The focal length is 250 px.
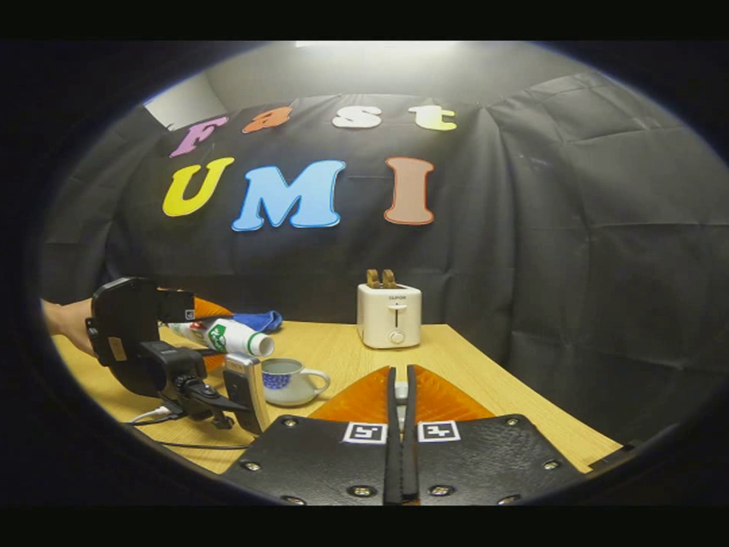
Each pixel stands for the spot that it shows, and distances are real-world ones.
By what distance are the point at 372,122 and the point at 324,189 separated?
0.401 m

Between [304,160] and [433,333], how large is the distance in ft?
2.486

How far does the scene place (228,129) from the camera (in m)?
0.757

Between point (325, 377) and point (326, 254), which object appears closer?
point (325, 377)

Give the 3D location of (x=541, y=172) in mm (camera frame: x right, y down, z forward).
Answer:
(518, -353, 510)

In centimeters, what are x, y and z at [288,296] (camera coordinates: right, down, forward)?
(-24.0, 8.1, 72.4)

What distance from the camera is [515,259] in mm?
565

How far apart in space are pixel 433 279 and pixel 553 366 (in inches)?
18.27

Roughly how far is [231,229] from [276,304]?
327 millimetres

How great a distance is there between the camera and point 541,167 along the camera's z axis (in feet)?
1.675

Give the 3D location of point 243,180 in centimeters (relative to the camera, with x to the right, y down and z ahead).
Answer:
(-44.1, -37.8, 72.5)

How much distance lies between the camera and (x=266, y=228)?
708 millimetres

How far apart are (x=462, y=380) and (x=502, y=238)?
490 millimetres

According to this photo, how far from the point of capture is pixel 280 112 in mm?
800

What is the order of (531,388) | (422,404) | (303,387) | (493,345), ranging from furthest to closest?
(493,345), (531,388), (303,387), (422,404)

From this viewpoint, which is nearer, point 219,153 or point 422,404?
point 422,404

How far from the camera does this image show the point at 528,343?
48.2 cm

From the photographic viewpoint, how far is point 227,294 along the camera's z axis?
0.715 meters

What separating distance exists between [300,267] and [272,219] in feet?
0.640

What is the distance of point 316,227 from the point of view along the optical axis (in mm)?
710

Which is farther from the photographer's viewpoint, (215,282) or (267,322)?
(215,282)

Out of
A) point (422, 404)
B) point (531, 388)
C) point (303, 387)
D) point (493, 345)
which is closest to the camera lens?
point (422, 404)

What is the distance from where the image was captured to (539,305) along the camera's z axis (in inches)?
18.83
